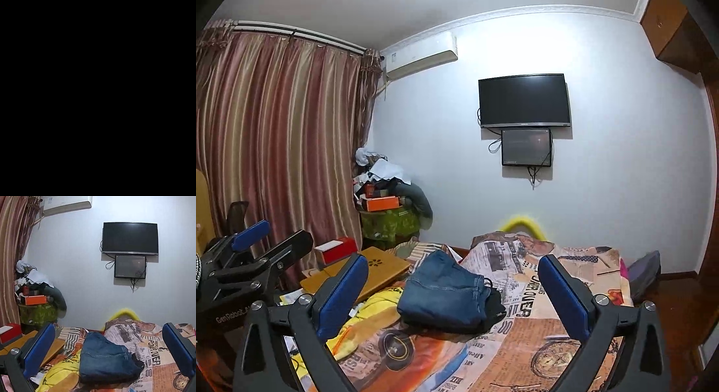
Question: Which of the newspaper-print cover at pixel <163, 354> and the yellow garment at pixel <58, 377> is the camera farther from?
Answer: the newspaper-print cover

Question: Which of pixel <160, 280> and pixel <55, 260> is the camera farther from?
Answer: pixel <55, 260>

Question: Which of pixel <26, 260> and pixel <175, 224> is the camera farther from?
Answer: pixel <26, 260>

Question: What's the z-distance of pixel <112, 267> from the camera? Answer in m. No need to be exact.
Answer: 1.7 metres

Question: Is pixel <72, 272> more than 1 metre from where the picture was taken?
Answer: yes

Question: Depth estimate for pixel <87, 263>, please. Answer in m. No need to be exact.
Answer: 1.7 metres

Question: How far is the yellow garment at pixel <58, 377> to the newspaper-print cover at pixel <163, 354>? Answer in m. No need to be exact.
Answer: 0.5 metres

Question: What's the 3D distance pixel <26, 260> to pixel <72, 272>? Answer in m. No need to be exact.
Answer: 0.9 metres

